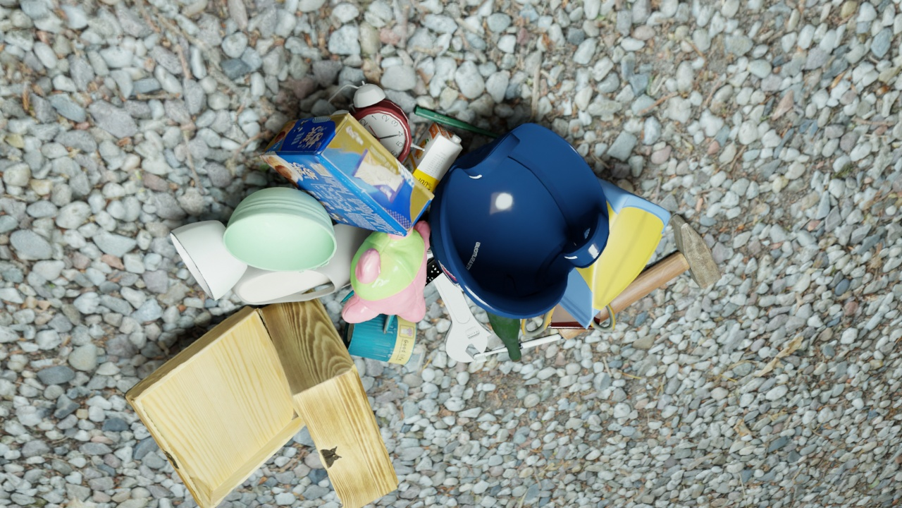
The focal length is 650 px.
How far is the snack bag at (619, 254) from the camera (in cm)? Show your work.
Edges: (633, 194), (585, 328)
True size ~ 21.9 cm
Apparent size = sqrt((633 - 585)**2 + (328 - 194)**2) = 142 px
Distance = focal length * true size / apparent size = 650 * 21.9 / 142 = 100.2 cm
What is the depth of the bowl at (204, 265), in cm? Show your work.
Edges: (187, 224), (226, 293)
True size ~ 11.5 cm
Apparent size = sqrt((226 - 187)**2 + (293 - 224)**2) = 79 px
Distance = focal length * true size / apparent size = 650 * 11.5 / 79 = 94.6 cm
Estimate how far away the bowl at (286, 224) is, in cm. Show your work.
Edges: (223, 234), (334, 234)
True size ~ 15.3 cm
Apparent size = 334 - 223 = 111 px
Distance = focal length * true size / apparent size = 650 * 15.3 / 111 = 89.6 cm
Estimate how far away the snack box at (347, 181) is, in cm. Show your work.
Edges: (288, 123), (412, 228)
True size ~ 21.3 cm
Apparent size = sqrt((412 - 288)**2 + (228 - 123)**2) = 162 px
Distance = focal length * true size / apparent size = 650 * 21.3 / 162 = 85.5 cm
